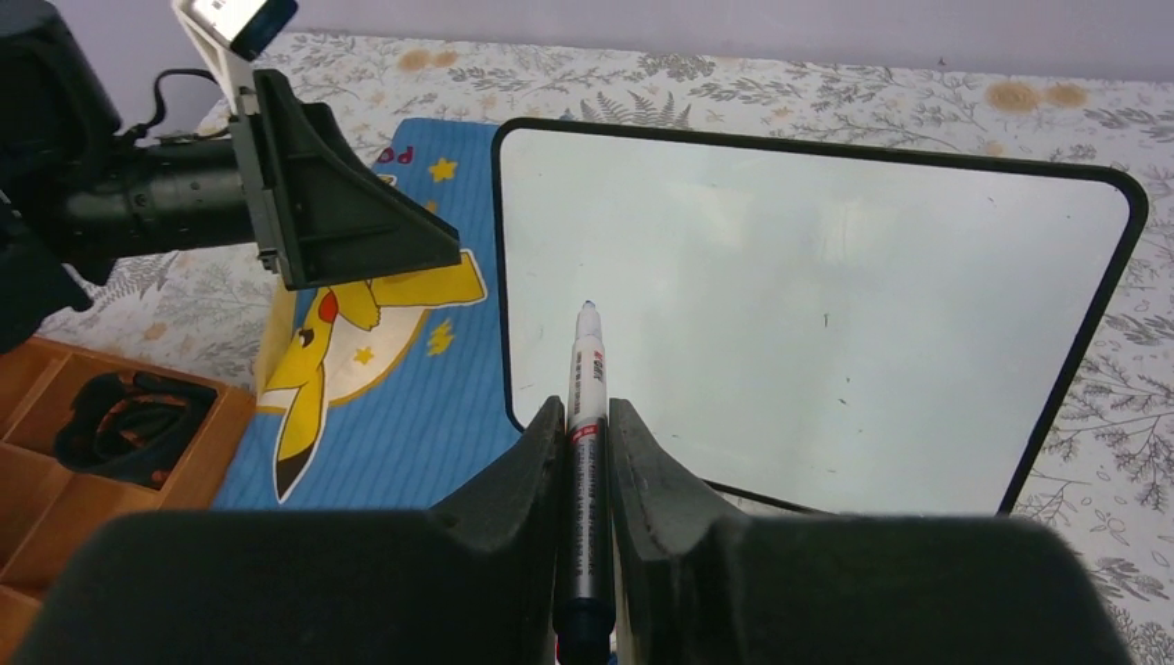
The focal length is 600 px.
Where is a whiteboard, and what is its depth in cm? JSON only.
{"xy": [845, 291], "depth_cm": 29.4}
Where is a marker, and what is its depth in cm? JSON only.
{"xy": [584, 592], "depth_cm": 9.3}
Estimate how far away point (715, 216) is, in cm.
30.2
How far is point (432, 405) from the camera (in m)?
0.46
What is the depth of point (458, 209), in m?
0.55
